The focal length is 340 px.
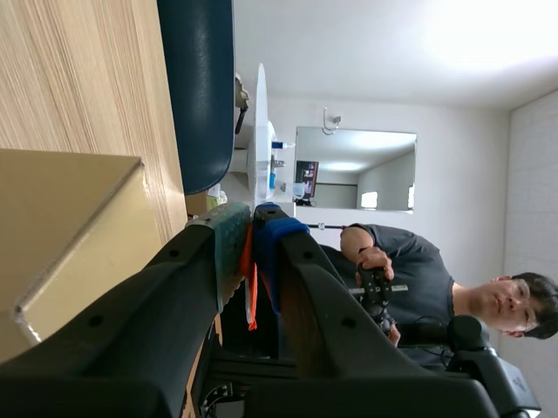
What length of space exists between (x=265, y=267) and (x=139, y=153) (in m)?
0.34

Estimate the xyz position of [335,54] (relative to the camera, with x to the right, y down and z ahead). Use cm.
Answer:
(28.5, -85.2, 189.3)

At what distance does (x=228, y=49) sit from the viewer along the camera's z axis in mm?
522

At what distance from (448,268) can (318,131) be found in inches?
54.55

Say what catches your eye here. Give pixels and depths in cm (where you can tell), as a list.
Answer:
- disc [253,292]
- person [411,269]: 105.1 cm

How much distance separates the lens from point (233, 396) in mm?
811

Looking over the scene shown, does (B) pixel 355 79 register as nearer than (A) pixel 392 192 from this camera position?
Yes

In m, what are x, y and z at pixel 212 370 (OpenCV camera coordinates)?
(-0.166, 0.378, 0.783)

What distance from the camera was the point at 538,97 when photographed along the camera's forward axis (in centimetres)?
218.8

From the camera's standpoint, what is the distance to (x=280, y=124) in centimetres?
255.8

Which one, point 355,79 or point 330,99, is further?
point 330,99

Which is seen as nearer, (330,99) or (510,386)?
(510,386)

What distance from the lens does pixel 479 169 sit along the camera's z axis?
246.6 cm

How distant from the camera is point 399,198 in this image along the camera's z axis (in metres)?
2.61

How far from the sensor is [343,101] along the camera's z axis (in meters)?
2.53

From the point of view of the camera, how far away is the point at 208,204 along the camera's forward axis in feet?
6.67

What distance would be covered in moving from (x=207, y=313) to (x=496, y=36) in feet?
6.57

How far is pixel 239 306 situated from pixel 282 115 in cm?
180.2
